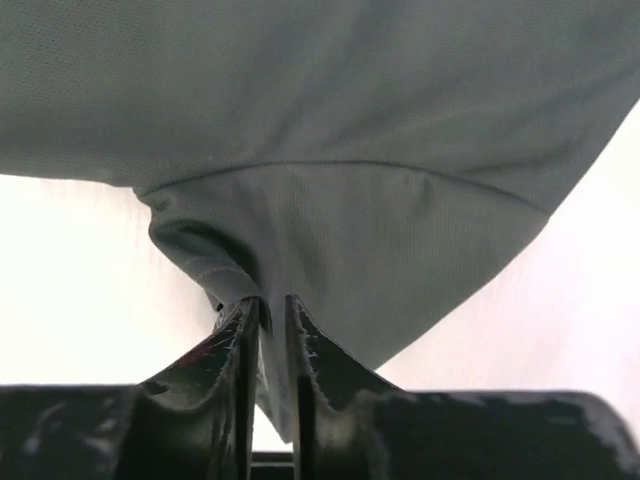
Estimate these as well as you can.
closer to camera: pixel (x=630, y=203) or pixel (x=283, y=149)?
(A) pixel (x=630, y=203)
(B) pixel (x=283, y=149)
B
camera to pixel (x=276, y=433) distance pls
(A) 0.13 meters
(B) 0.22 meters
B
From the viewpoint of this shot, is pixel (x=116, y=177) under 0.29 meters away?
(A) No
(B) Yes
B
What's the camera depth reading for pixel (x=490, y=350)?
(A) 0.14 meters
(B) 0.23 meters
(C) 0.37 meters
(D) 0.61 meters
B
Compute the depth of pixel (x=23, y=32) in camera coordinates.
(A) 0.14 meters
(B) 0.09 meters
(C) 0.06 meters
A
